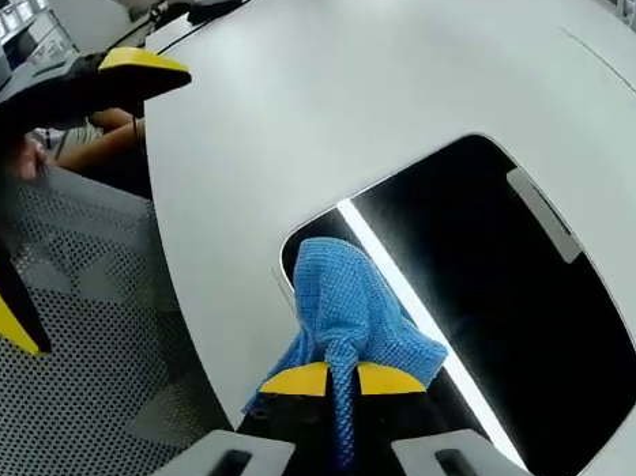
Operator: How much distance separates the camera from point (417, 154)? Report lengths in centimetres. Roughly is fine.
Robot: From where the picture was taken, point (417, 154) is about 17 cm away.
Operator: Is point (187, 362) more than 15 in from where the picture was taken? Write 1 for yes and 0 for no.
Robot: 0
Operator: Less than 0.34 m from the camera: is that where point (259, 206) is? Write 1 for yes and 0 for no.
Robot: 1
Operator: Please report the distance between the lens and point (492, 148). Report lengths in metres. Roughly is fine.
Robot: Relative to the camera, point (492, 148) sits at a depth of 0.16 m.
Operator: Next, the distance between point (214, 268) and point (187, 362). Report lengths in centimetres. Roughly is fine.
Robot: Taking depth into account, point (214, 268) and point (187, 362) are 8 cm apart.
